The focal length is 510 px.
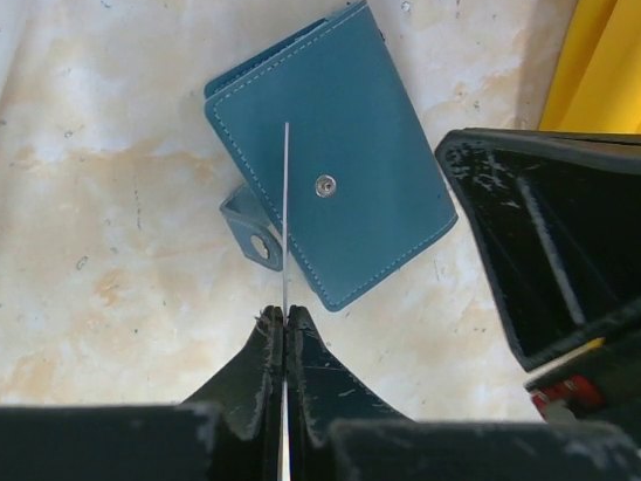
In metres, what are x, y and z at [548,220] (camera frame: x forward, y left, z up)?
(0.143, -0.062, 0.005)

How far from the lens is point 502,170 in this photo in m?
0.155

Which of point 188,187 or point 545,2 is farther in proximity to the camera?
point 545,2

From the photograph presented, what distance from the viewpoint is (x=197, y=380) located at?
22.3 centimetres

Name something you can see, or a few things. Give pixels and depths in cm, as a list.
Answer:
- card holder (356, 149): 20.5 cm

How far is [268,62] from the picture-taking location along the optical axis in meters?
0.183

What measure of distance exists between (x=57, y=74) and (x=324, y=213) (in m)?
0.111

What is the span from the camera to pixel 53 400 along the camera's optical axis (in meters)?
0.202

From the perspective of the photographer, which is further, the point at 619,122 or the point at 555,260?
the point at 619,122

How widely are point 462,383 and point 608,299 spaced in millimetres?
169

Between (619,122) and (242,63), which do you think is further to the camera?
(619,122)

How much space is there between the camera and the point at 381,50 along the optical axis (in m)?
0.201

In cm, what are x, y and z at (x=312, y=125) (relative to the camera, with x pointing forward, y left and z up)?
(19.5, 0.3, 4.4)

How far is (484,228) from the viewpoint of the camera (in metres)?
0.164

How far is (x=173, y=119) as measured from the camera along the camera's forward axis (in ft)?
0.635

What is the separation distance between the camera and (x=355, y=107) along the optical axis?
0.201 m

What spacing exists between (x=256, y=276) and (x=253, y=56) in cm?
9.1

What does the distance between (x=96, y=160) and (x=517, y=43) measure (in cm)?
19.5
